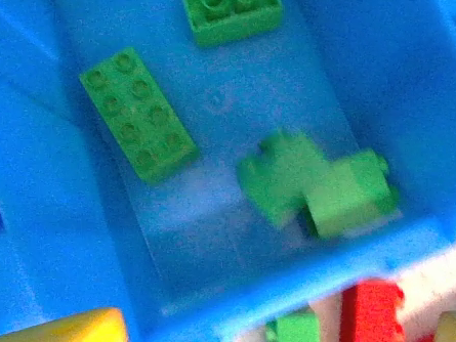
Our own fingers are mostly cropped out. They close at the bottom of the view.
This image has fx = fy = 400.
Prompt: Give the up/down error between the gripper's forward axis and the red lego at (370, 332), measured in the wrist camera view. Answer in a sentence.
Response: In the eye-in-hand camera, the up/down gap between the gripper's aim and the red lego at (370, 332) is 6.7 cm down.

Prompt: Give the up/down error between the gripper's forward axis and the blue bin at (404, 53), measured in the wrist camera view. Answer in a sentence.
Response: In the eye-in-hand camera, the up/down gap between the gripper's aim and the blue bin is 5.1 cm up.

Prompt: Give the up/down error between the gripper's forward axis and the green brick at (131, 103), measured in the wrist camera view. Answer in a sentence.
Response: In the eye-in-hand camera, the up/down gap between the gripper's aim and the green brick at (131, 103) is 1.9 cm up.

Prompt: gripper has to go right for the green brick at (131, 103)? Return a boolean.
Response: false

Prompt: What forward distance along the gripper's pointing direction separates the fingertips from the red lego at (370, 332)? Answer in a sentence.
Response: In the pointing direction, the distance still to close between the jaws and the red lego at (370, 332) is 6.3 cm.

Prompt: left or right of the gripper, the blue bin? Answer in a sentence.
Response: From the hand's current position, the blue bin is to the right.

